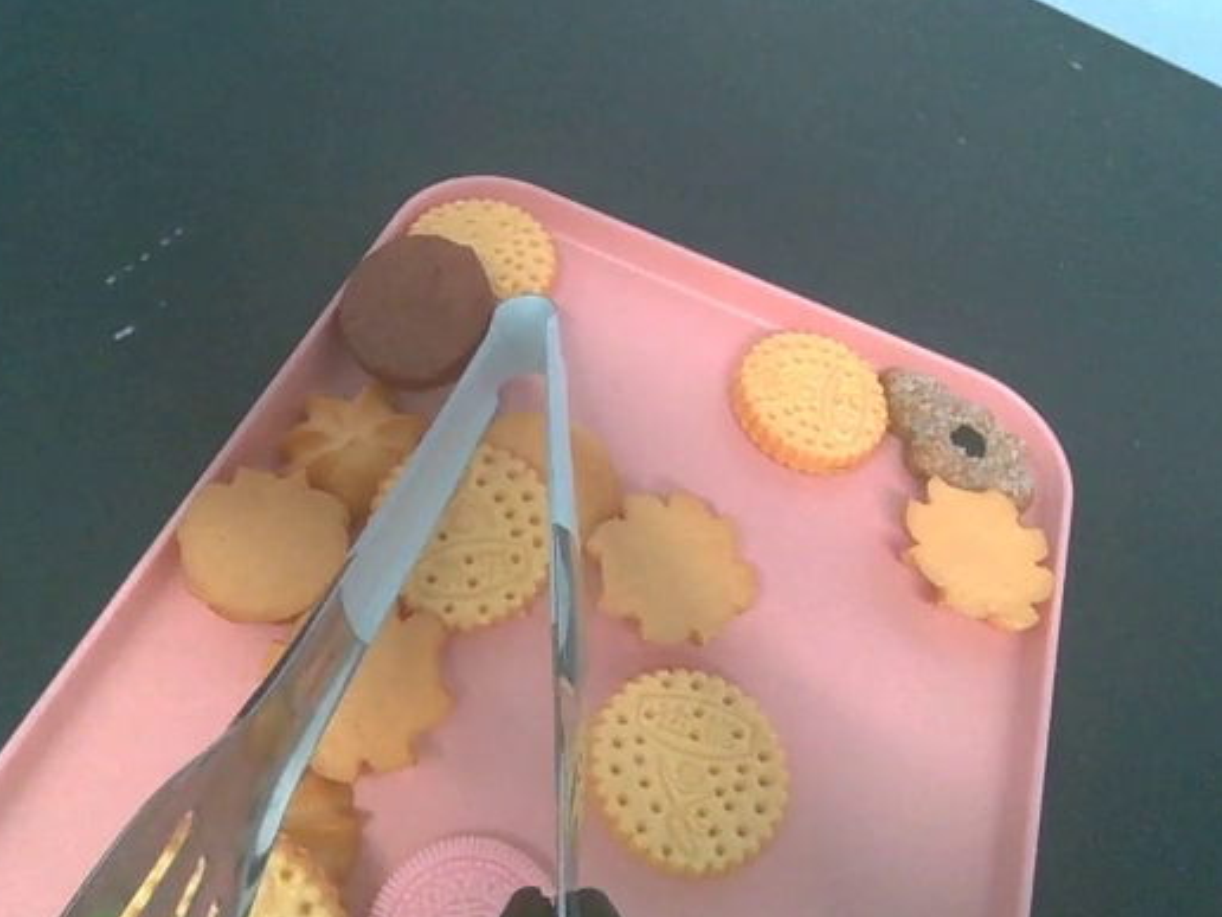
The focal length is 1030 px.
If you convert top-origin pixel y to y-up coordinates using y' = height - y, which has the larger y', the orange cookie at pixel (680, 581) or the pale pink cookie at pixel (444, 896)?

the orange cookie

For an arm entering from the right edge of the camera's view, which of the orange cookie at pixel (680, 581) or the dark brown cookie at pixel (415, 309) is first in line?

the orange cookie

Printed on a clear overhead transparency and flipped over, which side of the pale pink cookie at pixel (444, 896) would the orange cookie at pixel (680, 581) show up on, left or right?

left

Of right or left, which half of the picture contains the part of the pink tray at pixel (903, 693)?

right

